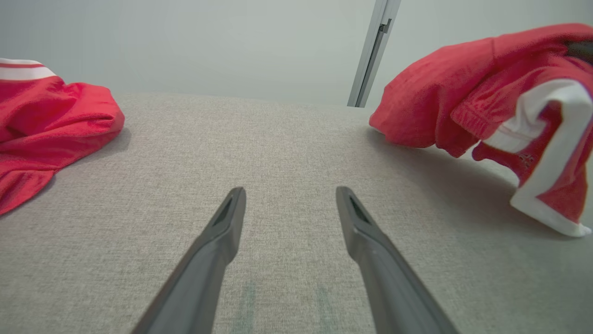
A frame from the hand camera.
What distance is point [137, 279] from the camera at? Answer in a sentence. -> The camera sees point [137, 279] at a depth of 14.5 centimetres.
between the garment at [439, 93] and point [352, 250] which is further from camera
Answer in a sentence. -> Of the pair the garment at [439, 93] and point [352, 250], the one farther out is the garment at [439, 93].
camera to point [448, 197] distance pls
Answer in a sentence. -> The distance from the camera to point [448, 197] is 24.4 centimetres.
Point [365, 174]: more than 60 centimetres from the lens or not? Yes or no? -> no
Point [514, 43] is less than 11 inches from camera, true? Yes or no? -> yes
